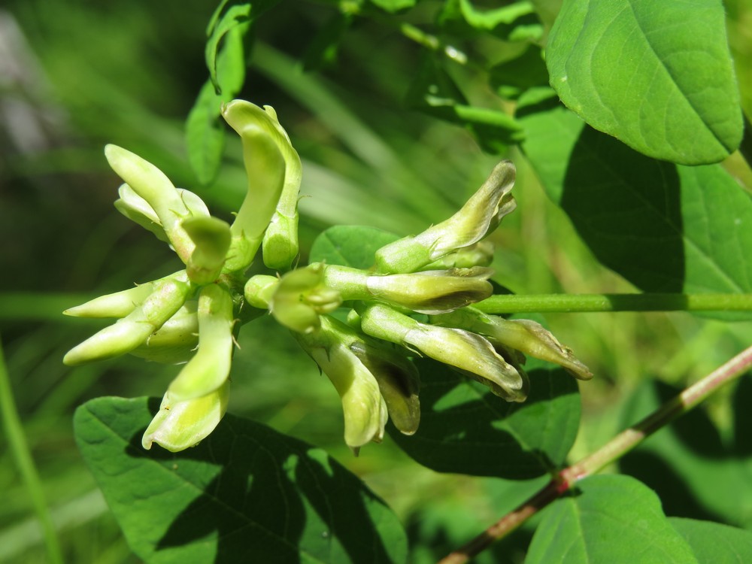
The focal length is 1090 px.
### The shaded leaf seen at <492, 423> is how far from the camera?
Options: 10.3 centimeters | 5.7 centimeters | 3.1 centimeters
10.3 centimeters

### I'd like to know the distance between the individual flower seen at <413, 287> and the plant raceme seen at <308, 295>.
0.9 centimeters.

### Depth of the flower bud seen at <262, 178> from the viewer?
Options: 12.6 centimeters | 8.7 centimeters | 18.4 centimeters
8.7 centimeters

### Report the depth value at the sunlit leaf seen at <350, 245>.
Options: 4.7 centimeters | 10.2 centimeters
10.2 centimeters

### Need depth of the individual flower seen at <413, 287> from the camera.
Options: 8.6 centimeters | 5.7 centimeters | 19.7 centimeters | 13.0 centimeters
8.6 centimeters

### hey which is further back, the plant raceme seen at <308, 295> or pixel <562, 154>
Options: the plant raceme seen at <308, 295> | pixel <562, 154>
pixel <562, 154>

